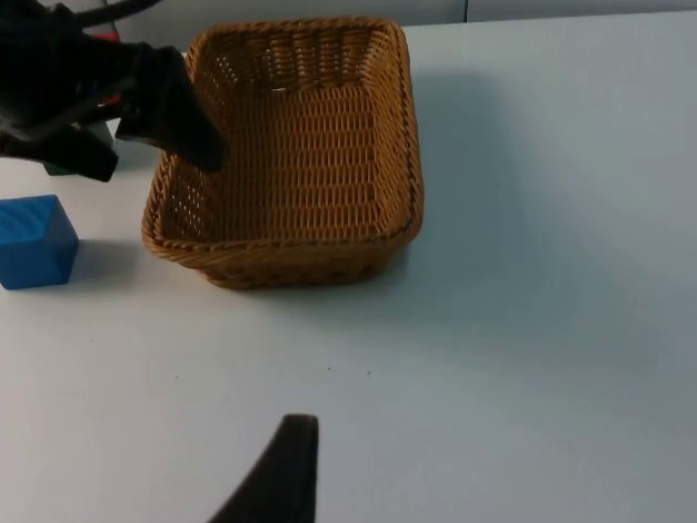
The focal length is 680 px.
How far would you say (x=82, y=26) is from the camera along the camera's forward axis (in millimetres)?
371

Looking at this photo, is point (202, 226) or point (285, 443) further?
point (202, 226)

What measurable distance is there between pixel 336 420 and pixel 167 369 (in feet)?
0.417

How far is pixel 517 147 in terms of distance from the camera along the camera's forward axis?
612mm

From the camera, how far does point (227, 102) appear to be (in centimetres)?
66.6

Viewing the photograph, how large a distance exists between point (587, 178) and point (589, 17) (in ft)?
0.884

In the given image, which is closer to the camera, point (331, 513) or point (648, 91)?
point (331, 513)

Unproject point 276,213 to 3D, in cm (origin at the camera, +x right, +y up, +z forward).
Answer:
(-6.1, 4.1, 57.0)

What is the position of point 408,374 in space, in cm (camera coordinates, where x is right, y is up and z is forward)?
(4.1, -7.7, 45.8)

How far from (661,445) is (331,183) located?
0.325 metres

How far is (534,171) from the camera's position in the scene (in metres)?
0.589

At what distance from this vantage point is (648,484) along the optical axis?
397mm

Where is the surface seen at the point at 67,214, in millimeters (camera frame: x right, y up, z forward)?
(-243, 41, 591)

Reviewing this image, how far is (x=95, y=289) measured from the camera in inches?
20.83

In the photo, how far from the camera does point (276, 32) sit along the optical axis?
2.145 feet

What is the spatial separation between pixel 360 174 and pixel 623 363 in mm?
266

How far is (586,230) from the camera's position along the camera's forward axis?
1.765 feet

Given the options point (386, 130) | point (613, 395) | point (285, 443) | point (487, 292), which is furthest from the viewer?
point (386, 130)

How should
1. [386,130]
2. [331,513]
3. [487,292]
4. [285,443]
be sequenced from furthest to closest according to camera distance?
[386,130] > [487,292] > [331,513] > [285,443]

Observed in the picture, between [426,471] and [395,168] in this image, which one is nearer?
[426,471]

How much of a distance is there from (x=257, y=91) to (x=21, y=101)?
1.203ft

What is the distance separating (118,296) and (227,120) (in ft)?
0.716

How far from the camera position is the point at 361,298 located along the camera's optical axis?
505 mm
